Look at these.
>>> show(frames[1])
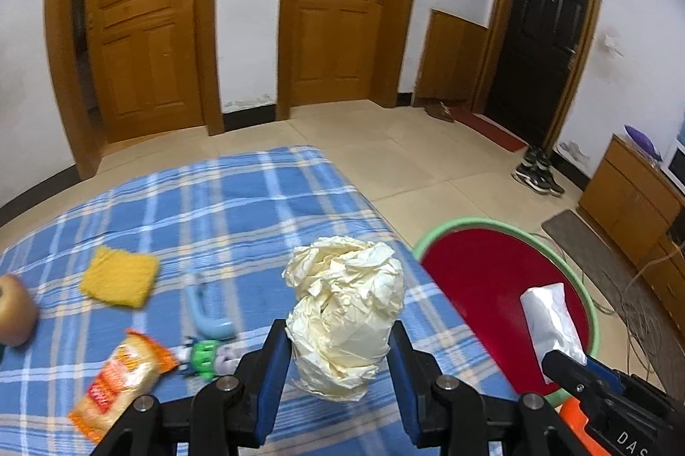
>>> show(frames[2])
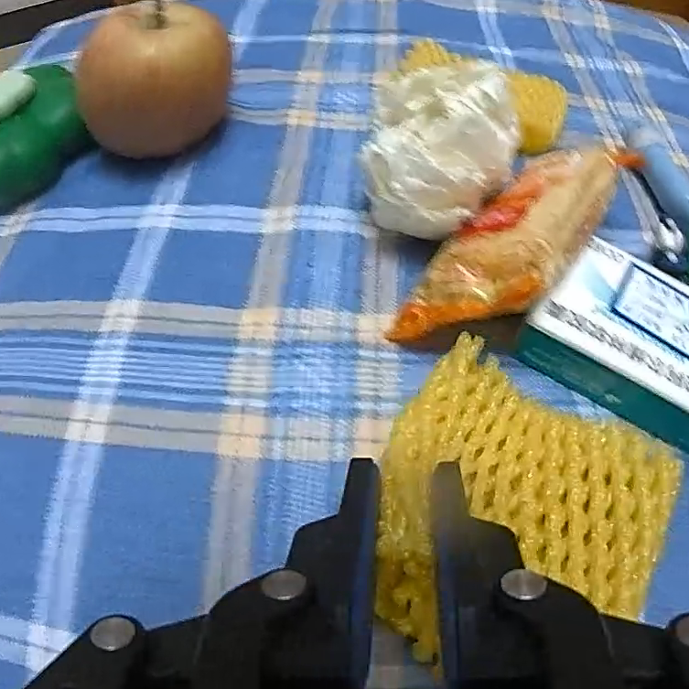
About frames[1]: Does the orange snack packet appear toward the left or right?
left
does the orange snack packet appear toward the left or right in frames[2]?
right
